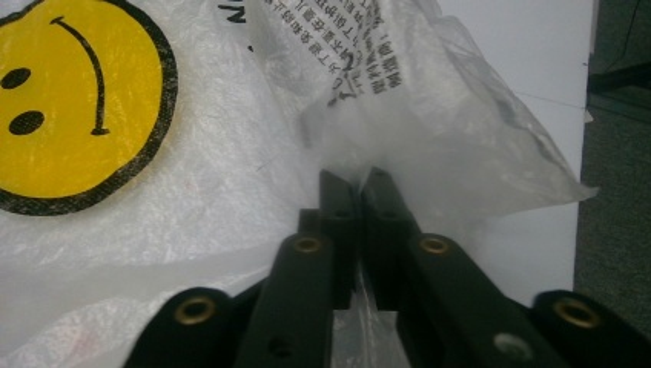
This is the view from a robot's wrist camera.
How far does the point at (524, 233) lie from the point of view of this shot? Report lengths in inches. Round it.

Looks like 6in.

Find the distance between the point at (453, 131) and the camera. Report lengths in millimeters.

That's 99mm.

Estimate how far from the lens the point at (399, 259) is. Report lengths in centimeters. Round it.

Looks like 8cm.

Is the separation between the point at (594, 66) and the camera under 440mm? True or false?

False

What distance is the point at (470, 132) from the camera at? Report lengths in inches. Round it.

It's about 4in away.

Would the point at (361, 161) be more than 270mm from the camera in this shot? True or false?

False

